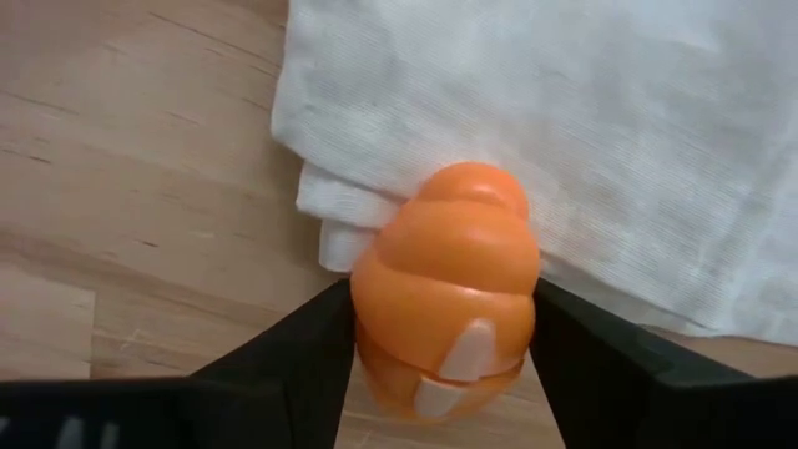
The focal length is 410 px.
* **true width of the orange toy at x=445, y=299:** 4.0 centimetres
* **the white cloth at x=562, y=137 z distance from camera:** 9.7 centimetres
